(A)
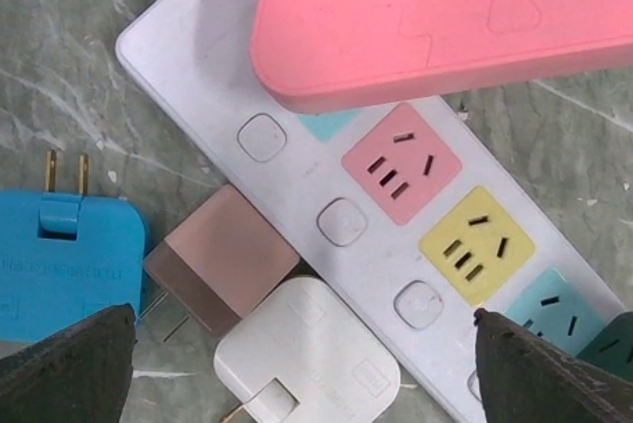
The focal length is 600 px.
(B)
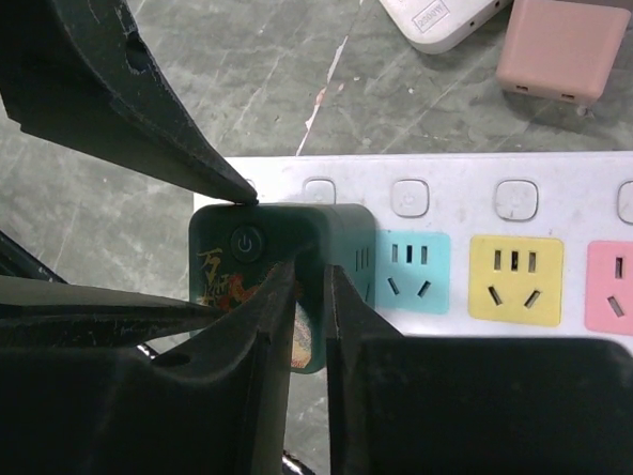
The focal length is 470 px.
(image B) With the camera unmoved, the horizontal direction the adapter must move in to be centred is left.
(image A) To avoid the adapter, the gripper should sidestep right.
